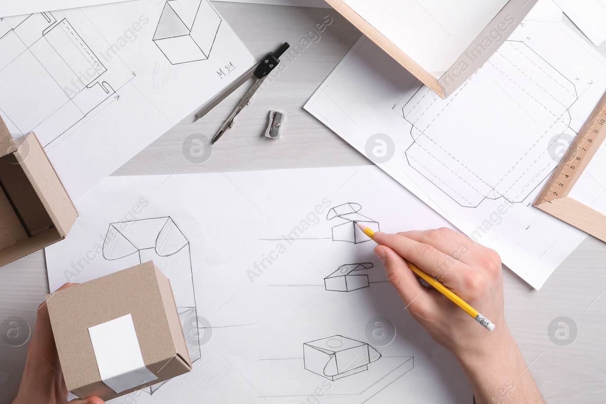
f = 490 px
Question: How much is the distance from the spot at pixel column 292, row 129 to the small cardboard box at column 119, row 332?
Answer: Around 27.1 cm, point to point.

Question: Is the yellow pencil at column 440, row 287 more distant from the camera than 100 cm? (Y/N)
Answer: N

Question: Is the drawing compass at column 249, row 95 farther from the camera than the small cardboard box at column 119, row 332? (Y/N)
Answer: Y

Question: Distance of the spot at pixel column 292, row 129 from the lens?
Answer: Roughly 53.0 cm from the viewpoint.

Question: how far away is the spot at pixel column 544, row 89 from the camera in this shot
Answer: Approximately 52.8 cm.

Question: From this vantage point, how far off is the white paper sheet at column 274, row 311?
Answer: I'd estimate 53.5 cm.

